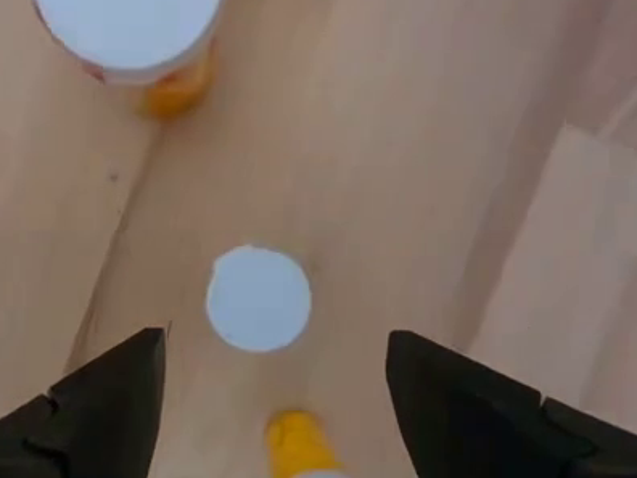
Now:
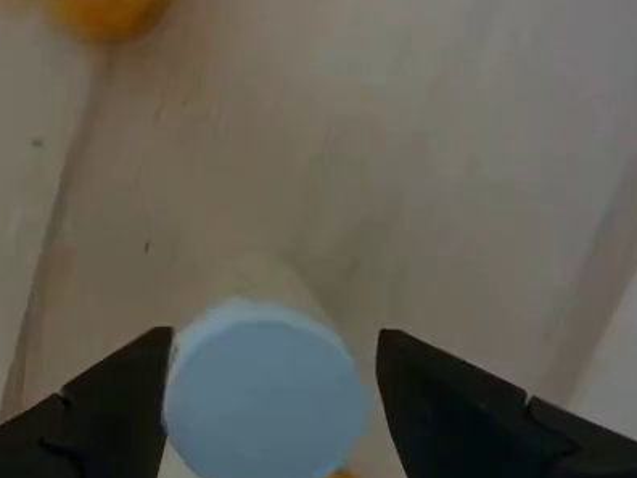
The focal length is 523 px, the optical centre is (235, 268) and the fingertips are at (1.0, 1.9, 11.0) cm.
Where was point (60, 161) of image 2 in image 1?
[127, 190]
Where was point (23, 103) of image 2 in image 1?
[107, 153]
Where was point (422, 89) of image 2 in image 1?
[361, 145]
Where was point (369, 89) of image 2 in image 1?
[328, 145]
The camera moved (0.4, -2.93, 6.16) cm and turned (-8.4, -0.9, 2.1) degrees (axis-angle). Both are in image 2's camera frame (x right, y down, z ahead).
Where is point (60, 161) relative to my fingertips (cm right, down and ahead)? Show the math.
In image 1: (127, 190)
Lens distortion: small
Without the rotation = (127, 190) rotated by (8.4, 0.9, -2.1) degrees = (128, 114)
Shift in x = 128 - 60 = 68 px
Pixels from centre = 128 - 235 = -107 px
Depth = (focal length · move right - pixels from centre · move ahead) / shift = (523 · 0.4 - (-107) · 6.16) / 68 = (209.2 - (-659.12)) / 68 = 868.32 / 68 = 12.8 cm
Right of the camera = (x - centre x) · depth / focal length = (60 - 235) · 12.8 / 523 = -4.3 cm
Down from the camera = (y - centre y) · depth / focal length = (161 - 268) · 12.8 / 523 = -2.6 cm
Offset = (right, down, depth) - fingertips = (-4.3, -2.6, 12.8) - (1.0, 1.9, 11.0) = (-5.3, -4.5, 1.8) cm
Between the fingers? no
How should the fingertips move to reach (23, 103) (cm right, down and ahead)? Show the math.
In image 1: (107, 153)
Lens distortion: small
Without the rotation = (107, 153) rotated by (8.4, 0.9, -2.1) degrees = (105, 75)
Shift in x = 105 - 23 = 82 px
Pixels from centre = 105 - 235 = -130 px
Depth = (focal length · move right - pixels from centre · move ahead) / shift = (523 · 0.4 - (-130) · 6.16) / 82 = (209.2 - (-800.8)) / 82 = 1010 / 82 = 12.3 cm
Right of the camera = (x - centre x) · depth / focal length = (23 - 235) · 12.3 / 523 = -5.0 cm
Down from the camera = (y - centre y) · depth / focal length = (103 - 268) · 12.3 / 523 = -3.9 cm
Offset = (right, down, depth) - fingertips = (-5.0, -3.9, 12.3) - (1.0, 1.9, 11.0) = (-6.0, -5.8, 1.3) cm
Between the fingers? no
